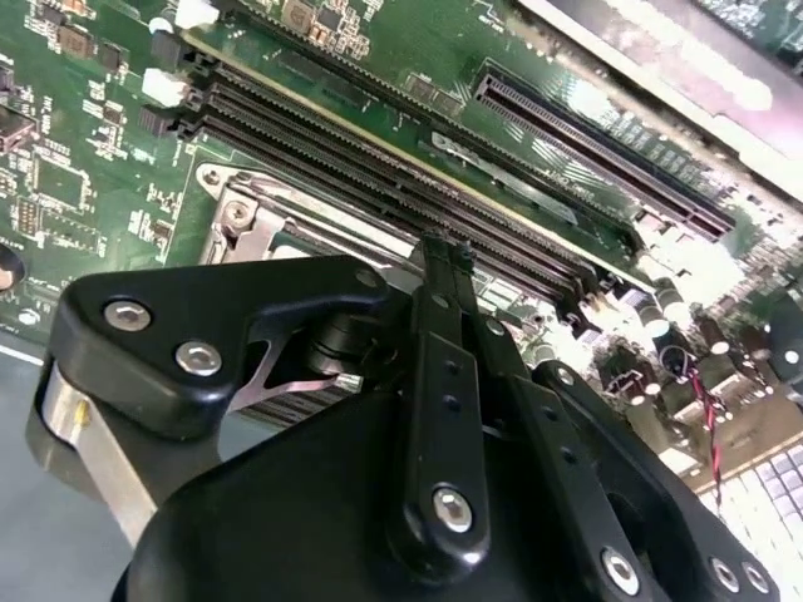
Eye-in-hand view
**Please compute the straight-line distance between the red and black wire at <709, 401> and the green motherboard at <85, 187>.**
22.7 centimetres

